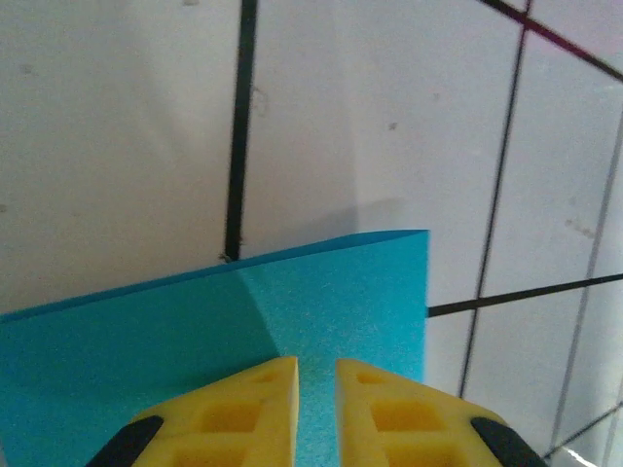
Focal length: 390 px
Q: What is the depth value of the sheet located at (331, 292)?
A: 3.9 inches
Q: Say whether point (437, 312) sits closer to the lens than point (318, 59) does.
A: Nope
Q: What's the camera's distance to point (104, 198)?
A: 2.7 inches
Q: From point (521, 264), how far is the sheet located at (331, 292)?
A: 4.0 inches
